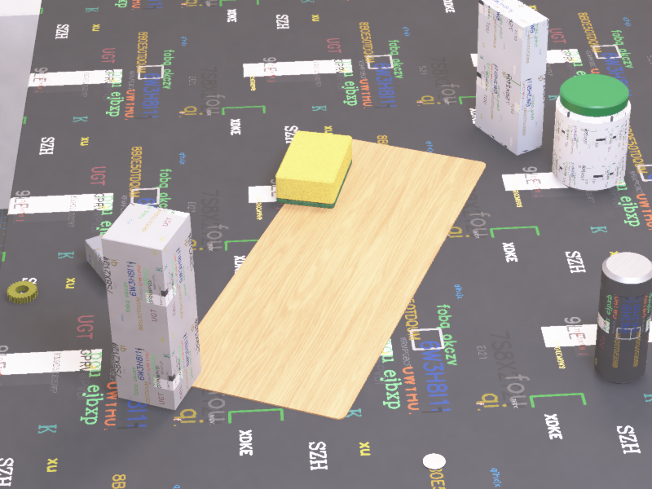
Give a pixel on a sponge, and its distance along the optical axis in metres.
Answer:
(314, 169), 2.156 metres

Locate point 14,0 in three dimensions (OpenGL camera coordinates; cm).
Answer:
(-58.8, 46.0, -343.4)

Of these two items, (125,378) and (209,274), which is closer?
(125,378)

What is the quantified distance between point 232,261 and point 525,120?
418 mm

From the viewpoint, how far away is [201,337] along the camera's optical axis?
6.412 ft

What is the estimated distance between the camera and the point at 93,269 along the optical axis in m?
2.06

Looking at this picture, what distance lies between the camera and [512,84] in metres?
2.21

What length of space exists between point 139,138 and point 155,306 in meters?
0.56

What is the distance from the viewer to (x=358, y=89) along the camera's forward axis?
7.854 ft

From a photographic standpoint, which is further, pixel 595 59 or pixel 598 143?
pixel 595 59

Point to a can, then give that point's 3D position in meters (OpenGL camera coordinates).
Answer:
(623,318), at (0.298, -0.074, -1.825)

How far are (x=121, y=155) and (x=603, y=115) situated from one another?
59.8 centimetres

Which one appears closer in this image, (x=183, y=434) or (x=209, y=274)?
(x=183, y=434)

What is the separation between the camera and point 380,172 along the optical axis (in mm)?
2221

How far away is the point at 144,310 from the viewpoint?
179.2 cm

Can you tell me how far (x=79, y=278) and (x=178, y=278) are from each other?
0.29 m

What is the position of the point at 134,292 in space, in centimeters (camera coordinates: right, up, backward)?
(-18.8, -4.7, -178.3)

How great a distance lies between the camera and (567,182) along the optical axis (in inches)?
85.71

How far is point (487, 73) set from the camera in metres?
2.25
